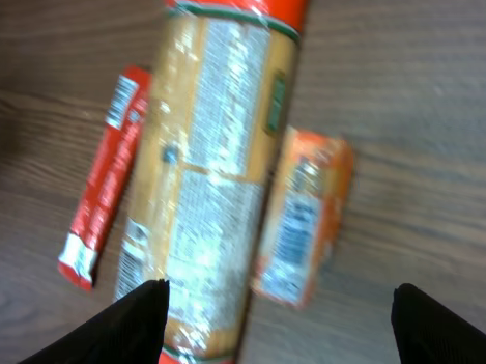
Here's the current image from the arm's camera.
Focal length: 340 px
How far above or below the gripper's pointing line does the orange packet @ (316,163) sit in the in-hand camera? Answer in a sentence. In the gripper's frame, the orange packet @ (316,163) sits relative to its pointing line, up or down, at 19mm up.
How far above or below the gripper's pointing line does the small barcode @ (126,85) sit in the in-hand camera? Answer in a sentence. In the gripper's frame, the small barcode @ (126,85) sits relative to its pointing line, up or down, at 34mm up.
Quick one: depth of the small barcode @ (126,85)? Answer in a sentence. By my estimate, the small barcode @ (126,85) is 221mm from the camera.
To grab the orange packet @ (316,163), do I steer left or right? Answer in a sentence. The orange packet @ (316,163) lies to the gripper's right.
How much further along its pointing direction must the tool tip go to reach the level of the orange packet @ (316,163)? Answer in a sentence. The gripper's remaining advance to be level with the orange packet @ (316,163) is 54mm.
For the next grasp on the small barcode @ (126,85), shift left or shift right? Answer in a sentence. With the gripper as reference, the small barcode @ (126,85) sits to the left.
